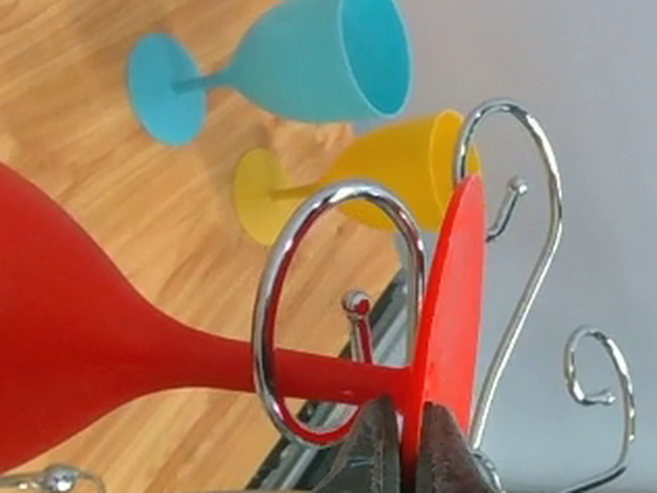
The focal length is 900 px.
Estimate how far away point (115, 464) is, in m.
0.555
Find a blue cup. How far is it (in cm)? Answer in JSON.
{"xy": [323, 55], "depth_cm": 51.3}
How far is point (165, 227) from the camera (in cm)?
60.3
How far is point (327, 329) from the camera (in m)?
0.773
